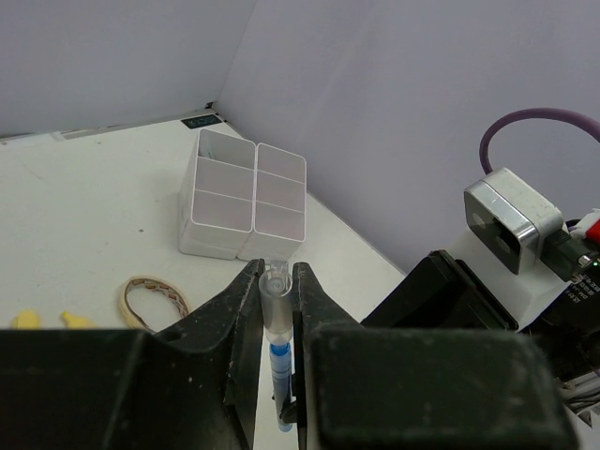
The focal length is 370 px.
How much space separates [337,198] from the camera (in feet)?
2.863

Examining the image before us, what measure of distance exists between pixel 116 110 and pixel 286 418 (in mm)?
692

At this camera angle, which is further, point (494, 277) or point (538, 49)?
point (538, 49)

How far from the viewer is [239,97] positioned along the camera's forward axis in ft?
2.981

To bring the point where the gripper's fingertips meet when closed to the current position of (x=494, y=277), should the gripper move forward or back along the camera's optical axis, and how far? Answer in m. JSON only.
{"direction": "forward", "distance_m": 0.049}

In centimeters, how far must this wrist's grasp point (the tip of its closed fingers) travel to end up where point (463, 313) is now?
11.1

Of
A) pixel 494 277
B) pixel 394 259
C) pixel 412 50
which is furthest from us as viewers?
pixel 394 259

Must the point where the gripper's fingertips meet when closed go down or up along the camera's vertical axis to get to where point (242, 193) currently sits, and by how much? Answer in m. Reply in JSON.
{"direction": "up", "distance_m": 0.073}

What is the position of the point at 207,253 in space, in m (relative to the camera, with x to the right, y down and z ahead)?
(-0.133, 0.039, 0.573)

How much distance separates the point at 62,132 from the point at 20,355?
0.729 meters

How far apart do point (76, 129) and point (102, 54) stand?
14.4 cm

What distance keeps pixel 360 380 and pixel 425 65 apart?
76.1 cm

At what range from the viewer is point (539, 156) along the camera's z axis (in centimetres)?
64.2

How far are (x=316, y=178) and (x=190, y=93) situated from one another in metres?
0.351

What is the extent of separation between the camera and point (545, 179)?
0.648 m

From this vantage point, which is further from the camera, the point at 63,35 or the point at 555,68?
the point at 555,68

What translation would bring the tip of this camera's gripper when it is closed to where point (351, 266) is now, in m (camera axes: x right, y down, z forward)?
(0.121, 0.059, 0.584)

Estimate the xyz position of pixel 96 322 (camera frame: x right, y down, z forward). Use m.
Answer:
(-0.233, 0.112, 0.432)

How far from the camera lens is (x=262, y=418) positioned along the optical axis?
17.65 inches

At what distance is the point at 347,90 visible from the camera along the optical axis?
770 mm

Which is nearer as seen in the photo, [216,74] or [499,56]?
[499,56]

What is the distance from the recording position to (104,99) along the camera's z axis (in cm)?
66.7

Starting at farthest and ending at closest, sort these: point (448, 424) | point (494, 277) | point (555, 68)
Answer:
point (555, 68), point (494, 277), point (448, 424)

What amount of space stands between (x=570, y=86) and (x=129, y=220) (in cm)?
72.7

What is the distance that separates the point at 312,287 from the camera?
11.0 centimetres

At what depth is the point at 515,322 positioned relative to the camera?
0.618ft

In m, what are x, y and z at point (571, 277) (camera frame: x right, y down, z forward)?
(0.131, 0.023, 0.172)
